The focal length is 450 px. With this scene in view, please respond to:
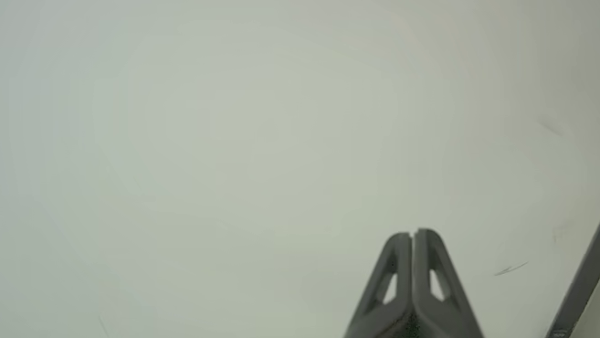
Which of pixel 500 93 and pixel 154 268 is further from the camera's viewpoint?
pixel 154 268

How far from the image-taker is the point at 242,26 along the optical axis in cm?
51.0

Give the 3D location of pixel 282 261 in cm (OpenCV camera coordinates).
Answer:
(-2.4, 13.5, 66.6)

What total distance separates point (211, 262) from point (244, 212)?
4.00 inches

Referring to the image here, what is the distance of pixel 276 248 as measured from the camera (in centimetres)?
65.4

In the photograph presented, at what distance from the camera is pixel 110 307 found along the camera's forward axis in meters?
0.72

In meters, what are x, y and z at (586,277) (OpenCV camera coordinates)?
(0.451, 0.167, 0.625)

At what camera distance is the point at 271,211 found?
62.4 centimetres

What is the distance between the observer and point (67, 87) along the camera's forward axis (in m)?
0.55

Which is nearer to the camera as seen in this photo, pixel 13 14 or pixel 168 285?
pixel 13 14

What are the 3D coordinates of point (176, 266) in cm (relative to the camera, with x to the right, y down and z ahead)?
(-17.2, 14.0, 67.4)

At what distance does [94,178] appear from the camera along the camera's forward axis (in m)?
0.61

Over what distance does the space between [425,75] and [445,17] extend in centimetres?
6.4

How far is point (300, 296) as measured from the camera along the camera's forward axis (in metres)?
0.70

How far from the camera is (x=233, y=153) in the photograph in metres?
0.58

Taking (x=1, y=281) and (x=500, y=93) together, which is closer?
(x=500, y=93)

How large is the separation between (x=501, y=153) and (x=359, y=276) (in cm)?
27.7

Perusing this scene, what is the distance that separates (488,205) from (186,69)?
41.1cm

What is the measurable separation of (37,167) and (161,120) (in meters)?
0.17

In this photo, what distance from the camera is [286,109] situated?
0.55 metres

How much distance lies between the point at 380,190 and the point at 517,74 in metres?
0.22
